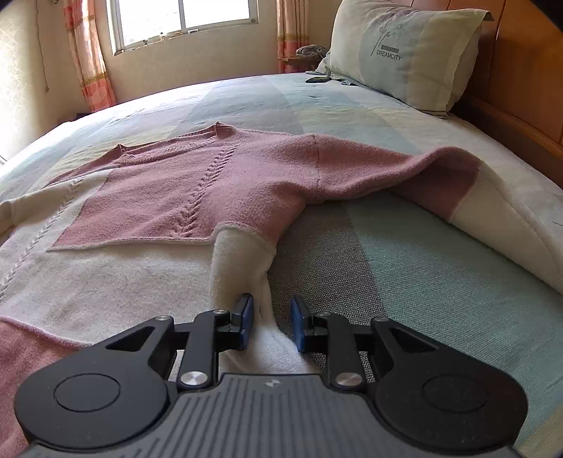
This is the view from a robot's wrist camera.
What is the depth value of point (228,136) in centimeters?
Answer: 37.5 cm
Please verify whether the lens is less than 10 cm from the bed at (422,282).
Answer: no
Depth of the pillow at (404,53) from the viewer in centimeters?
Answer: 48.6 cm
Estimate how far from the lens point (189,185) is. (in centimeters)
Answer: 27.1 cm
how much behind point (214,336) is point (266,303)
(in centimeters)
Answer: 6.3 cm
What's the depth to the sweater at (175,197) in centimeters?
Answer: 25.7 cm
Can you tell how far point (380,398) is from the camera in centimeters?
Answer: 4.8 cm
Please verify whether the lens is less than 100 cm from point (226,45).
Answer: no
